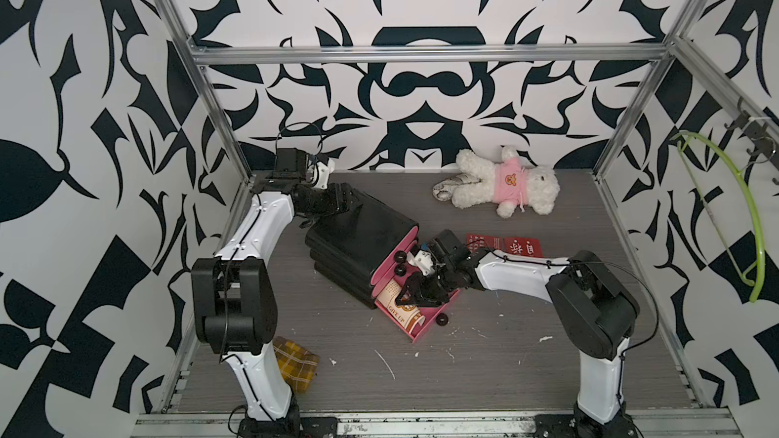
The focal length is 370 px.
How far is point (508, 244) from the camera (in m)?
1.059
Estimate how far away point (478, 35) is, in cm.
93.1
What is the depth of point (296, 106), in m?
1.074
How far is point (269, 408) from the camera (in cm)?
61.7
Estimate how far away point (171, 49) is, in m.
0.896
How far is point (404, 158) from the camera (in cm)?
123.8
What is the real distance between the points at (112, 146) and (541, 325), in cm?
99.9
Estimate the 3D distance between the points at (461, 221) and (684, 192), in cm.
55.5
